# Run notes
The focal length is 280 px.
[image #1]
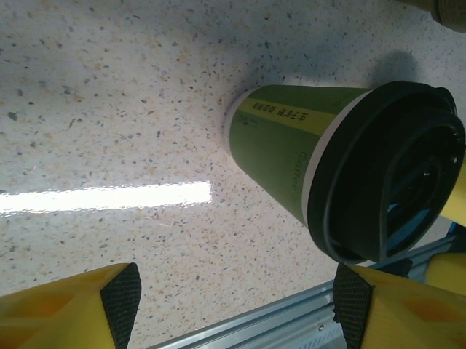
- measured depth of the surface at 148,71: 16.1 cm
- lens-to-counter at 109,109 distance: 15.7 cm
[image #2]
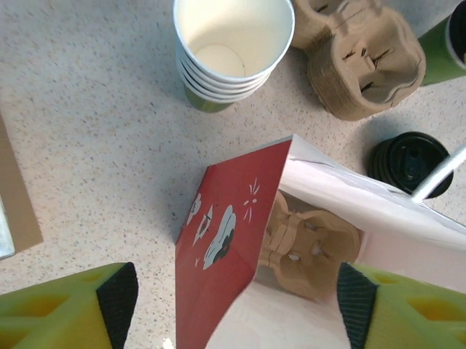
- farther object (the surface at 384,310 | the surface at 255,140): the surface at 255,140
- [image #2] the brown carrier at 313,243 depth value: 38.4 cm
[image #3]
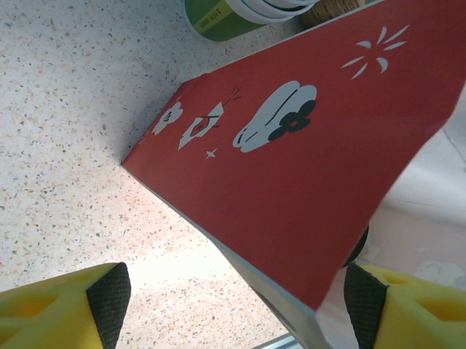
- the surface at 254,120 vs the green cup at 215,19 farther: the green cup at 215,19
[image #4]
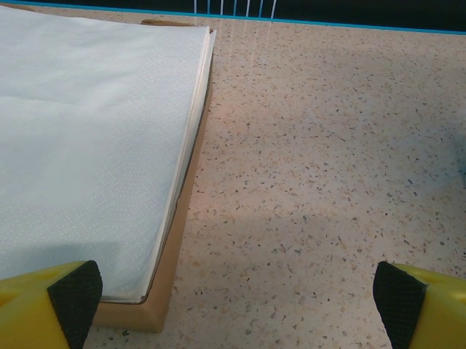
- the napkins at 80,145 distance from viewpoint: 13.7 cm
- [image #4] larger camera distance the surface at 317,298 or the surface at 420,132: the surface at 420,132
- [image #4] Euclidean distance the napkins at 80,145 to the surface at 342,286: 16.3 cm
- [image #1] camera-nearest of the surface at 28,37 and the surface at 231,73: the surface at 28,37
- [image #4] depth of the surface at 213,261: 16.9 cm
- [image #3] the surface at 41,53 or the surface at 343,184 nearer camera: the surface at 343,184
